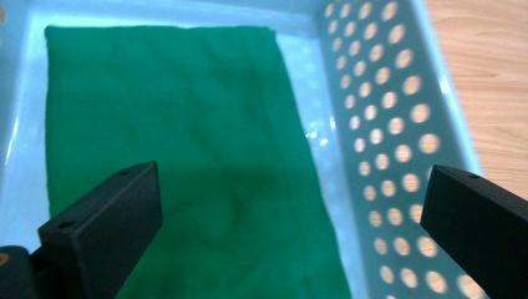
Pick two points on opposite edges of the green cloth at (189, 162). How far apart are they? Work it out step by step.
Physical size ~ 12.5 cm
Endpoints: (47, 164), (311, 161)
Size in pixels = sqrt((311 - 47)**2 + (164 - 161)**2) = 264 px
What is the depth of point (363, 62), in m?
0.166
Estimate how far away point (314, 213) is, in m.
0.142
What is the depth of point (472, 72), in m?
0.257
